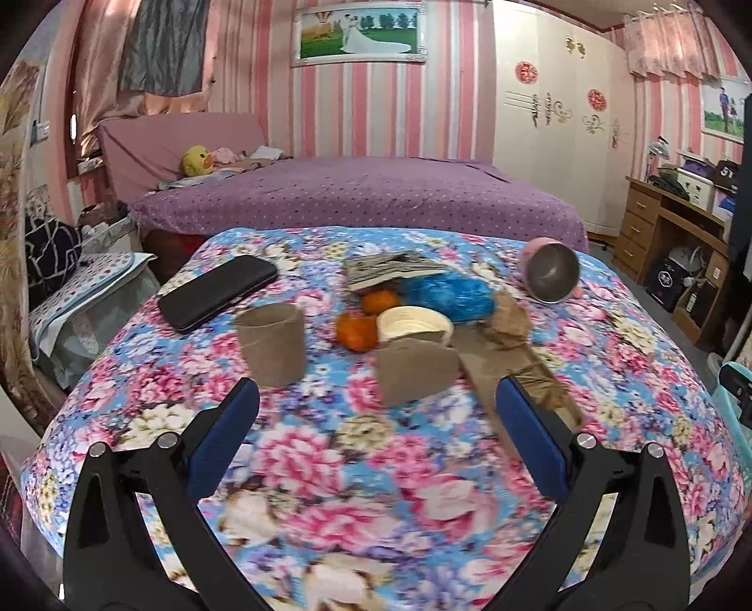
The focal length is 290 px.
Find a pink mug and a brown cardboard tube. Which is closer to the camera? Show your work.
Pink mug: at (550, 275), depth ≈ 33.9 cm
Brown cardboard tube: at (270, 343), depth ≈ 19.4 cm
Comparison: 19.4 < 33.9
Answer: brown cardboard tube
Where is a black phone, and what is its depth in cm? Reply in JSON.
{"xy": [219, 292], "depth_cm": 29.9}
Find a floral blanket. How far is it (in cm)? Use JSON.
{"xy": [376, 470], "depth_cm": 15.5}
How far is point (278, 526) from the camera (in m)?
0.115
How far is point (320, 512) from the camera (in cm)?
12.1
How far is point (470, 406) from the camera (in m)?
0.195
